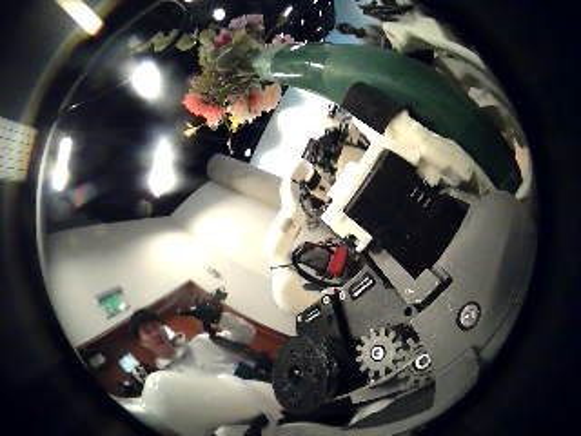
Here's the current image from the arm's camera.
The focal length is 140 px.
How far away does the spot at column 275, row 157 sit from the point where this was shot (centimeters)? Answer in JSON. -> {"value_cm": 379.4}
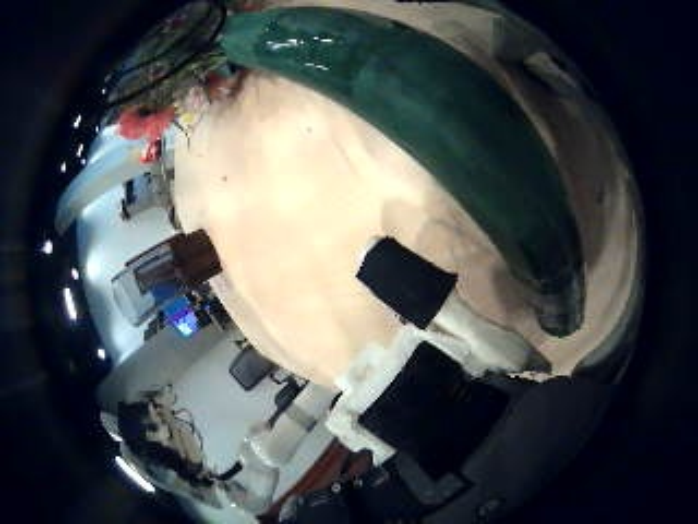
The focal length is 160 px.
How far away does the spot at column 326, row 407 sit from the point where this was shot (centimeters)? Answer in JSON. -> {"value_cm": 36.0}
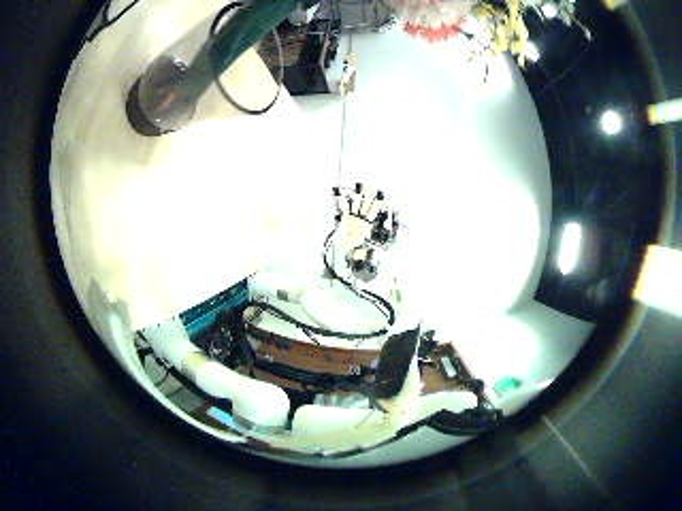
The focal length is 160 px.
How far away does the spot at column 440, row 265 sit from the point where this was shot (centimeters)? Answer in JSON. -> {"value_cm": 118.4}
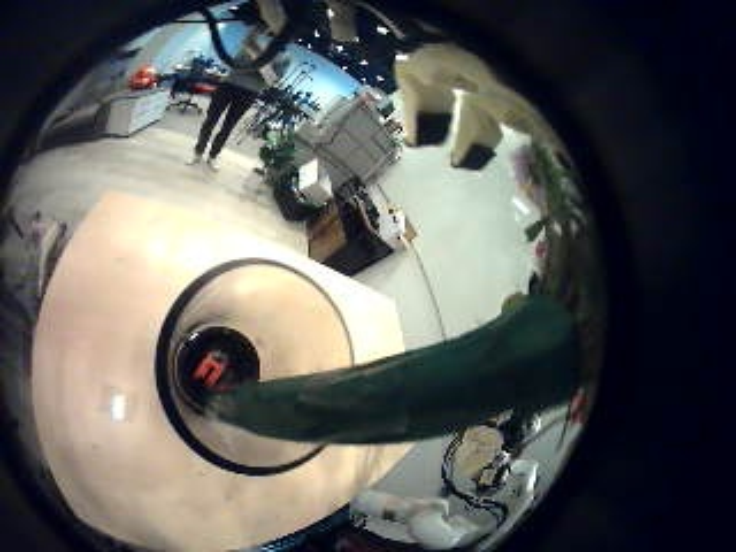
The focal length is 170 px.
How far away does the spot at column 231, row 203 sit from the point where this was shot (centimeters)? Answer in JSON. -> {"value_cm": 135.6}
